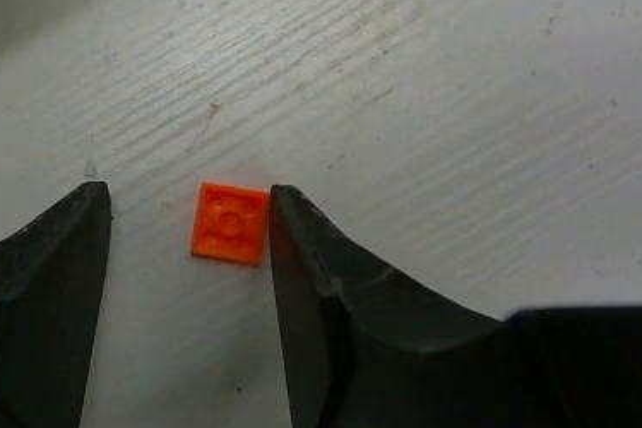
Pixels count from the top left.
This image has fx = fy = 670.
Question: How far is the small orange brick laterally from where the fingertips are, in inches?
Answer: 0.3 to the right

